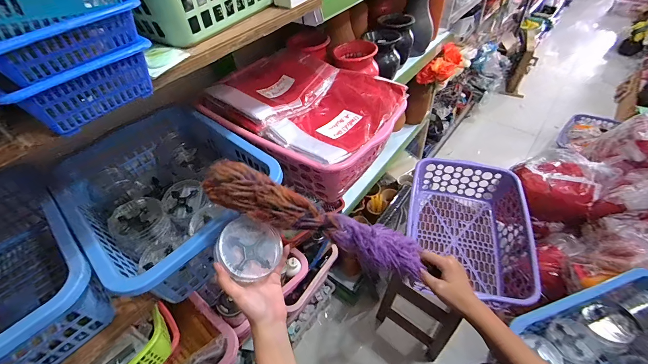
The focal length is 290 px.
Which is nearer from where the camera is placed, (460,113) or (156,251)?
(156,251)

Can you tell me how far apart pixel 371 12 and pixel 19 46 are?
97.5 centimetres

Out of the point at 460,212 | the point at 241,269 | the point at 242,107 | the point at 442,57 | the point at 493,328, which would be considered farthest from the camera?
the point at 442,57

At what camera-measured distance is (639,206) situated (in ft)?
3.56

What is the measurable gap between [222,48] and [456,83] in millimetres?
1862

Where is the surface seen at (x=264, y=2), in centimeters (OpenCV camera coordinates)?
(-9.6, -29.0, 46.8)

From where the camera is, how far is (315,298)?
1.41 meters

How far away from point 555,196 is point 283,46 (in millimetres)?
1320

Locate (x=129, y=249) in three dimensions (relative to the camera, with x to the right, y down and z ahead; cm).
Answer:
(-35.0, 12.1, 52.2)

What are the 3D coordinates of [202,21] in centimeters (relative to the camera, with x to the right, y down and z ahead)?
(-16.4, -21.7, 39.2)

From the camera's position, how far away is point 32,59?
23.1 centimetres

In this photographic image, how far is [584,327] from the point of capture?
65.9 centimetres

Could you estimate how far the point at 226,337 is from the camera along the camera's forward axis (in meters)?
0.63

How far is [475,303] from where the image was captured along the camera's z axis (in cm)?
46.2

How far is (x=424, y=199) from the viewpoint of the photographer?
1.04 m

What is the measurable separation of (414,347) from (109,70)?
4.978ft

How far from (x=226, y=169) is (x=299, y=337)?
48.41 inches

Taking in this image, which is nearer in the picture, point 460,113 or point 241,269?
point 241,269

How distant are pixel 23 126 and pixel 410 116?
136.1 centimetres

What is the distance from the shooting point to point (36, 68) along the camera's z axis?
23.7cm

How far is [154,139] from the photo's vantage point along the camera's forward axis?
0.72m

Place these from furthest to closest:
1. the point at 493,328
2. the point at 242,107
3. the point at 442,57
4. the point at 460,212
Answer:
the point at 442,57 → the point at 460,212 → the point at 242,107 → the point at 493,328
